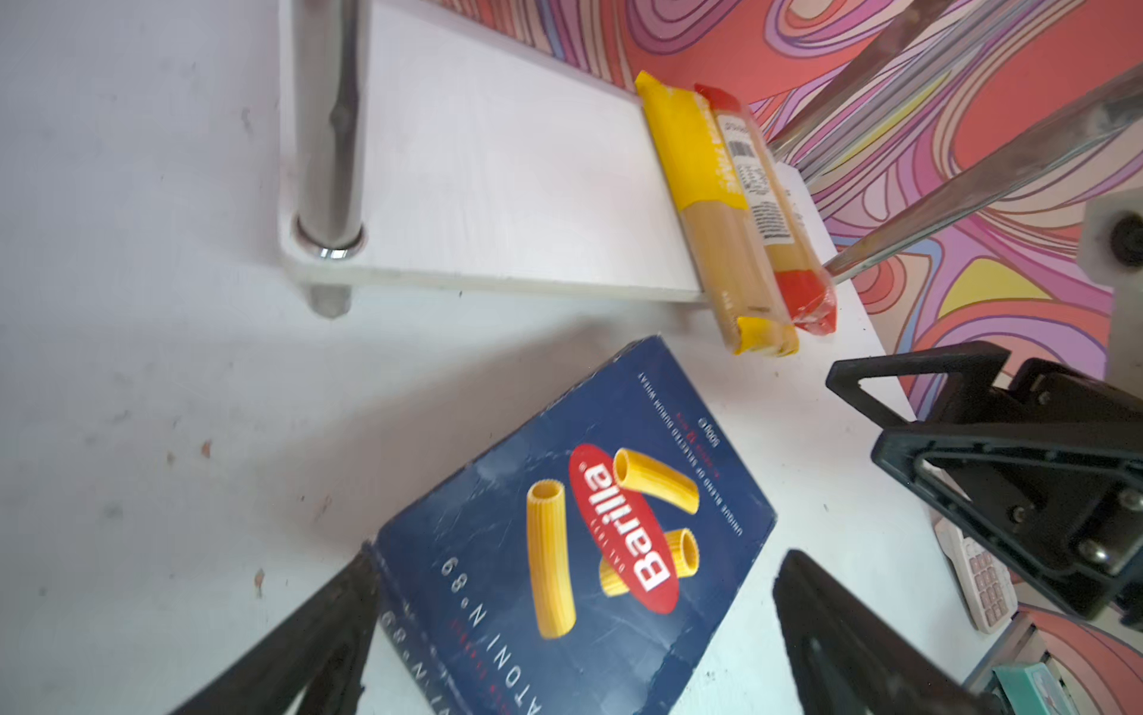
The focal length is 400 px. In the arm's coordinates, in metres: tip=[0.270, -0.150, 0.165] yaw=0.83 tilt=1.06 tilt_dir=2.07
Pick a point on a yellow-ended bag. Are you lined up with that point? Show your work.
Yellow-ended bag: at (712, 204)
Where the gripper would land if it went straight down: (458, 584)
Offset right in the picture: about 0.173 m
Offset up in the picture: about 0.263 m
Picture right, in the arm's axes = (cos(yaw), sin(yaw)) = (cos(0.83), sin(0.83)) = (0.675, 0.738)
Picture up, in the arm's axes = (-sin(yaw), cos(yaw)) = (-0.738, 0.675)
Move = offset right * picture right + offset up * picture up = 0.173 * (0.675, 0.738) + 0.263 * (-0.738, 0.675) = (-0.077, 0.305) m
New position = tip + move = (0.270, -0.150) + (-0.077, 0.305) = (0.193, 0.155) m
Length of the move = sqrt((-0.077)^2 + 0.305^2) = 0.315 m
Lined up (within 0.02 m)? 0.315 >= 0.02, so no
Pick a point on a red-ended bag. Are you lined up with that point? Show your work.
Red-ended bag: at (767, 204)
Where the gripper would land if it went straight down: (458, 584)
Offset right in the picture: about 0.254 m
Offset up in the picture: about 0.303 m
Picture right, in the arm's axes = (cos(yaw), sin(yaw)) = (cos(0.83), sin(0.83)) = (0.675, 0.738)
Picture up, in the arm's axes = (-sin(yaw), cos(yaw)) = (-0.738, 0.675)
Move = offset right * picture right + offset up * picture up = 0.254 * (0.675, 0.738) + 0.303 * (-0.738, 0.675) = (-0.052, 0.392) m
New position = tip + move = (0.270, -0.150) + (-0.052, 0.392) = (0.218, 0.242) m
Length of the move = sqrt((-0.052)^2 + 0.392^2) = 0.395 m
Lined up (within 0.02 m)? 0.395 >= 0.02, so no
